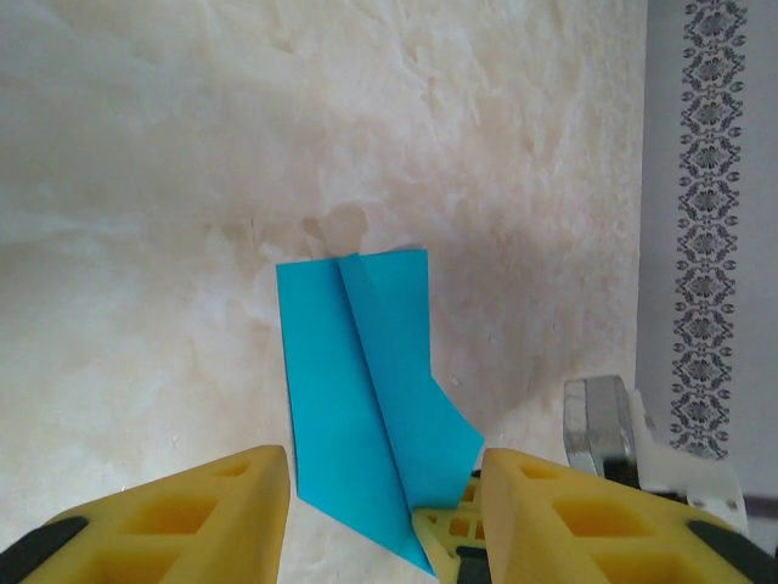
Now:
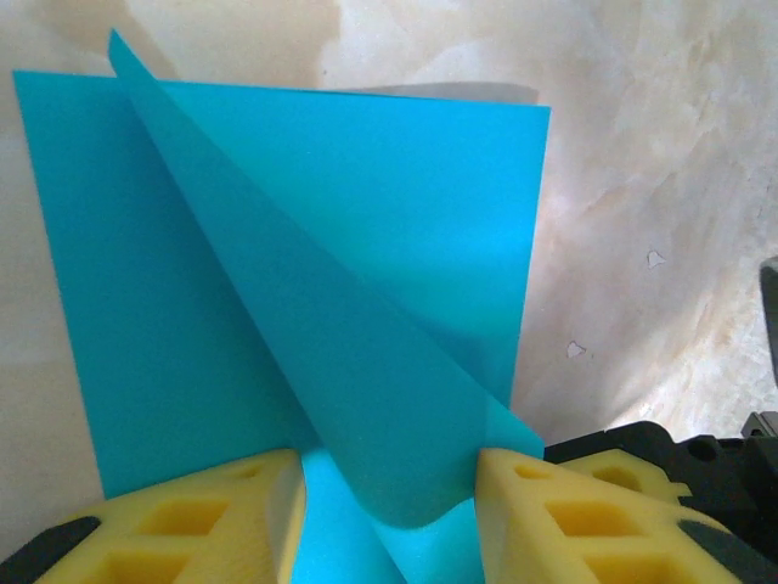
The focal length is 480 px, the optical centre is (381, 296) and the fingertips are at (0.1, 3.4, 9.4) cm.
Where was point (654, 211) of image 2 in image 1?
[490, 314]
